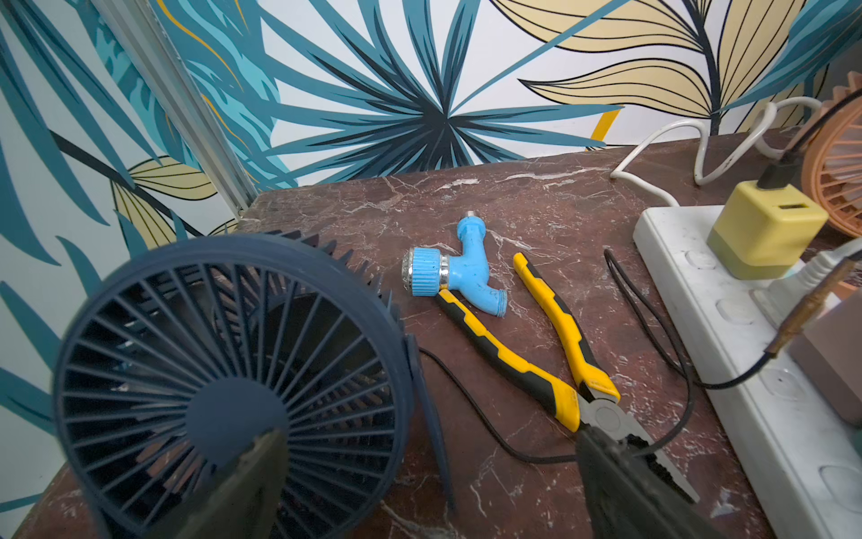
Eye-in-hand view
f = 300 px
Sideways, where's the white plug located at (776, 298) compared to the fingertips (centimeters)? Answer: Right 20.6 centimeters
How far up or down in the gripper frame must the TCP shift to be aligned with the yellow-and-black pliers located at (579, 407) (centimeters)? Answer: Down 5.6 centimeters
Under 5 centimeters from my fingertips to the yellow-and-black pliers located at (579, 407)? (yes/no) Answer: No
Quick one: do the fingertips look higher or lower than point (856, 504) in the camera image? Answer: Higher
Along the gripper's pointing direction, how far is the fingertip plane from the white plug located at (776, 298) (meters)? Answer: About 0.090 meters
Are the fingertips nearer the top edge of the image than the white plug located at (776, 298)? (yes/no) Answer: No
